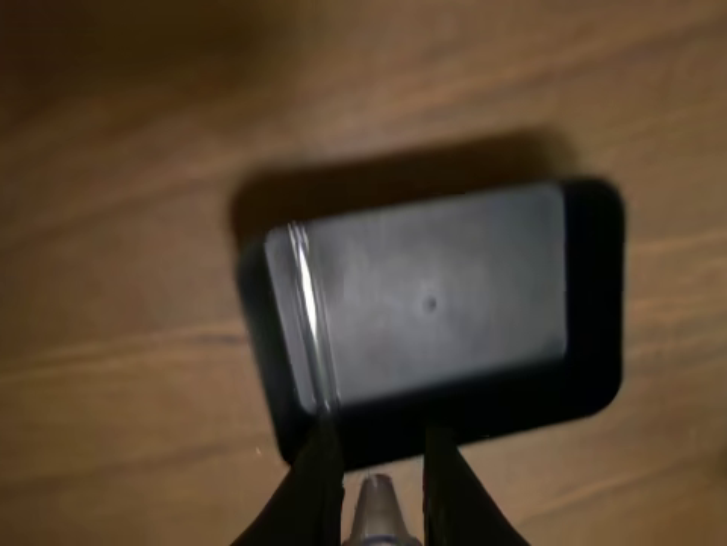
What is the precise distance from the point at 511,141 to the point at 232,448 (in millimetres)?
228

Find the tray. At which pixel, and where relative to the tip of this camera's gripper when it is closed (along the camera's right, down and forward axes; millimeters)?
(514,305), offset (82, -17, 180)

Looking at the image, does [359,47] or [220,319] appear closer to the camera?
[359,47]

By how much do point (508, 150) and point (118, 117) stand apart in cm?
18.8

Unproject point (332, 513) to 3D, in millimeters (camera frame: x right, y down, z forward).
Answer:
(-5, 37, 75)

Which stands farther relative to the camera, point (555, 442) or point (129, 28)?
point (555, 442)

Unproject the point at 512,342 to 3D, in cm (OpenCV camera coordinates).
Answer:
(8.7, 4.0, 28.3)

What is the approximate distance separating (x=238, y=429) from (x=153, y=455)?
4.9 centimetres

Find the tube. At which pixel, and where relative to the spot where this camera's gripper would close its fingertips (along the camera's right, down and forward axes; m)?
(309, 320), offset (-0.032, -0.011, 0.166)

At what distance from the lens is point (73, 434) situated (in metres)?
0.268

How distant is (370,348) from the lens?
0.893ft

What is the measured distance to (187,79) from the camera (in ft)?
0.735

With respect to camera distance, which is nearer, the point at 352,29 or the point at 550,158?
the point at 352,29

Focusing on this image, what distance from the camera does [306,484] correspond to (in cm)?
7.3

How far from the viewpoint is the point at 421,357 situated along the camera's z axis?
10.95 inches

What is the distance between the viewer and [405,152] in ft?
0.804

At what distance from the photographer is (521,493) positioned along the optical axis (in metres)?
0.323

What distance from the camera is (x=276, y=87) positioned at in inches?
9.03

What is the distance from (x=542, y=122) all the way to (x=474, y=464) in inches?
8.30
